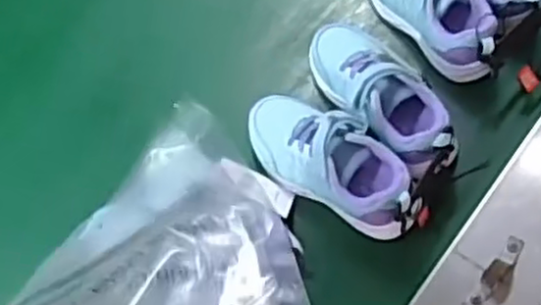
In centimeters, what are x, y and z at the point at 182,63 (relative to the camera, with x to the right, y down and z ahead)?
(-9.1, -9.3, 77.8)

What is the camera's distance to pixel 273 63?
76.5cm

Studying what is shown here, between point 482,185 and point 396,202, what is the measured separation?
0.11 m

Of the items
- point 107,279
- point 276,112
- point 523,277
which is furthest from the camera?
point 276,112

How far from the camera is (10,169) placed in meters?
0.78

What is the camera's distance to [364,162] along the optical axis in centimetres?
67.7

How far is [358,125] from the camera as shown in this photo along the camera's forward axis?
0.64m

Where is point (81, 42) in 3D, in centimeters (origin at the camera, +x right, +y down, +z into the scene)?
(-19.5, -11.4, 78.8)

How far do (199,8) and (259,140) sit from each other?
0.604 ft

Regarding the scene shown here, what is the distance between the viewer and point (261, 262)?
42.1 centimetres

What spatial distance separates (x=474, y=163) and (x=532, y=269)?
122 mm

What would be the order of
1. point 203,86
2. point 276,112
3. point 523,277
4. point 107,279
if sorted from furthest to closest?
point 203,86
point 276,112
point 523,277
point 107,279

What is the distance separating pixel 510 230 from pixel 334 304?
16.7 centimetres

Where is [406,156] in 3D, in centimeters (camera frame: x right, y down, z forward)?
(12.3, 0.4, 65.2)

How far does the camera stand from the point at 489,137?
2.265 feet

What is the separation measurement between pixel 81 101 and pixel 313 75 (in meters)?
0.24

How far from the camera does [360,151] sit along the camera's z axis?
0.64 meters

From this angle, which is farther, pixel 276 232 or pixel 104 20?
pixel 104 20

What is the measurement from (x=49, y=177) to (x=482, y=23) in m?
0.46

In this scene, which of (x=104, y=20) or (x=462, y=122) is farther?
(x=104, y=20)

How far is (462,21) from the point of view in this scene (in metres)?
0.70

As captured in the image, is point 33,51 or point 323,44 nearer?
point 323,44

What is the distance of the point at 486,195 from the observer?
64.8cm
